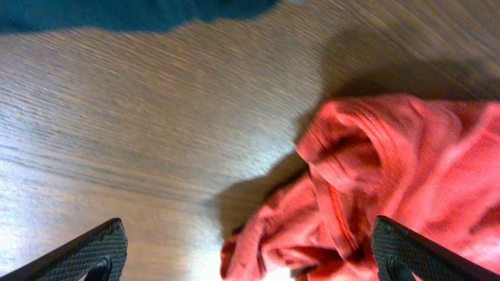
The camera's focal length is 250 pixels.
Please report the distance between the lens and the orange cloth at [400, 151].
=> 0.145 meters
sideways + vertical offset from gripper axis to the orange cloth
=> 0.087 meters to the right, 0.003 meters up
